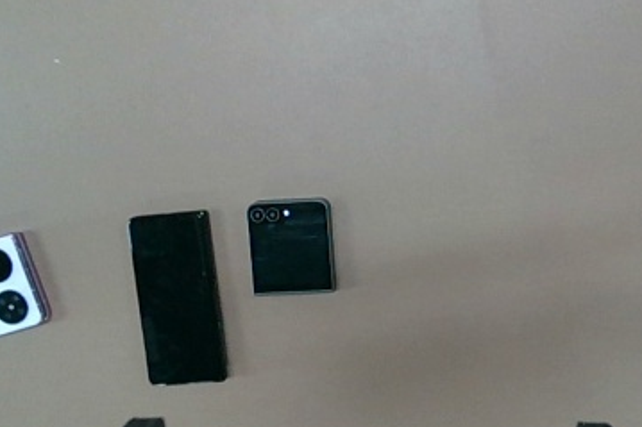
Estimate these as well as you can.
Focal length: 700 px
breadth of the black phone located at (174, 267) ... 7.4cm
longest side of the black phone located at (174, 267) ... 15.5cm
